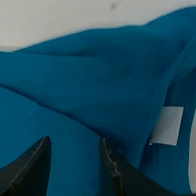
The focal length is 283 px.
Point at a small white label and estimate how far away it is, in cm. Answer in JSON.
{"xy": [167, 126], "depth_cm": 19.1}
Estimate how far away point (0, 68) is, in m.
0.224
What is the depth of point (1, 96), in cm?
22.6
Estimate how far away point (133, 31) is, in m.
0.189
